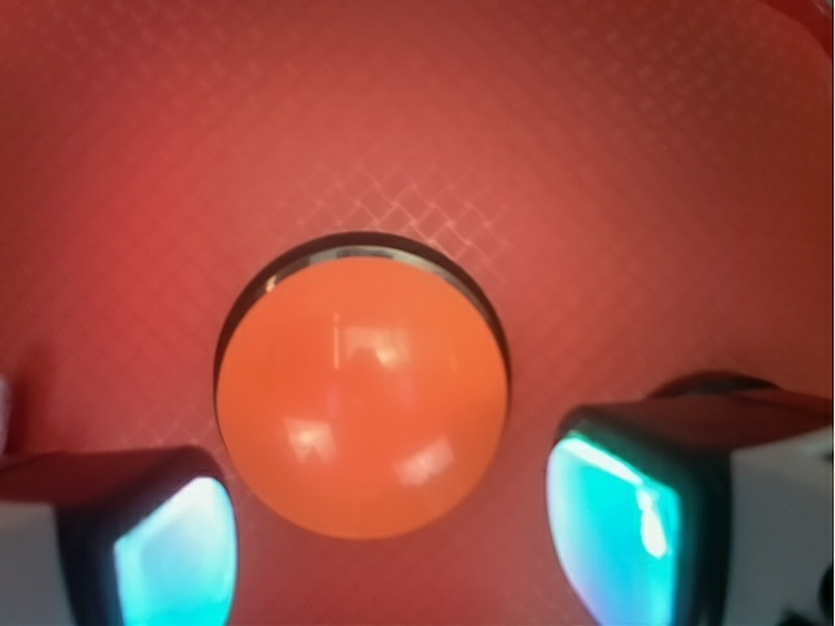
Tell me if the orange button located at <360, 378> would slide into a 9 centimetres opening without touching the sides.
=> yes
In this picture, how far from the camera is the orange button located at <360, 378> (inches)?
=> 4.1 inches
